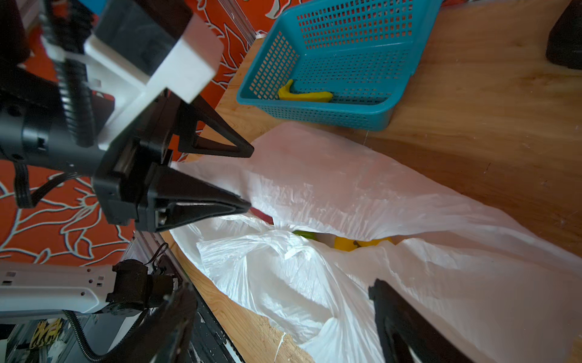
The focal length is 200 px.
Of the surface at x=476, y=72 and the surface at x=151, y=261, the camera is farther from the surface at x=151, y=261.
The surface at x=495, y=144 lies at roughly 27.6 centimetres from the camera.
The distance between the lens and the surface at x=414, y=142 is 33.2 centimetres.
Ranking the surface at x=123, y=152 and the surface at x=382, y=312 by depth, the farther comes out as the surface at x=123, y=152.
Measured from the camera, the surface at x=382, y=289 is 8.7 centimetres away.
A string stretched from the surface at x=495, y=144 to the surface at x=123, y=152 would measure 41.9 centimetres.
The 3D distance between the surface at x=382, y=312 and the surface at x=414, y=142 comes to 31.8 centimetres.
